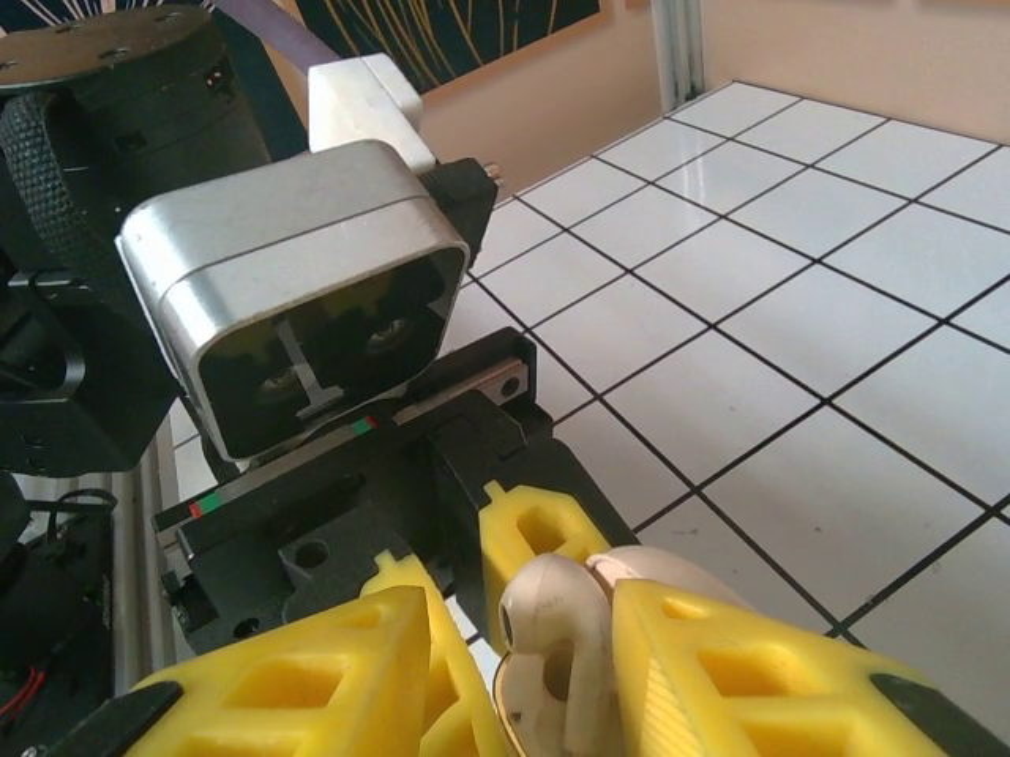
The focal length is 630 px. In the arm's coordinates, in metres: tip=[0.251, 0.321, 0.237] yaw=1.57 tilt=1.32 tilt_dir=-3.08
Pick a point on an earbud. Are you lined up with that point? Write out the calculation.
Earbud: pixel (556, 603)
Going straight down, the gripper lands at: (529, 637)
Offset right in the image ≈ 0.005 m
Offset up in the image ≈ 0.003 m
Image right, in the arm's axes = (cos(yaw), sin(yaw)) = (cos(1.57), sin(1.57)) = (0.001, 1.000)
Image up, in the arm's axes = (-sin(yaw), cos(yaw)) = (-1.000, 0.001)
Move = offset right × image right + offset up × image up = 0.005 × (0.001, 1.000) + 0.003 × (-1.000, 0.001) = (-0.003, 0.005) m
Target = tip + move = (0.251, 0.321) + (-0.003, 0.005) = (0.248, 0.326) m
Distance to move = √((-0.003)² + 0.005²) = 0.006 m
Lined up (within 0.02 m)? 0.006 < 0.02, so yes
